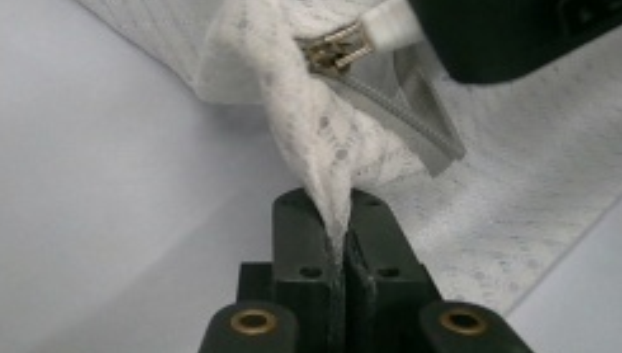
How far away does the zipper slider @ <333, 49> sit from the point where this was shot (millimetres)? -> 97
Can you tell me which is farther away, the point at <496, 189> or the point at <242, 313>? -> point at <496, 189>
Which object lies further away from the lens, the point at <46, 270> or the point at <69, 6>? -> point at <69, 6>
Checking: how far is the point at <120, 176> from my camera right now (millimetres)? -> 117
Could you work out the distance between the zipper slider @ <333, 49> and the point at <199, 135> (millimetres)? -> 44
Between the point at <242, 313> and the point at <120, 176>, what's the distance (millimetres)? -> 62
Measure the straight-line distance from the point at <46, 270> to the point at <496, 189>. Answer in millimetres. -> 101
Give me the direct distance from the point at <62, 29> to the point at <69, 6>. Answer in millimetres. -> 8
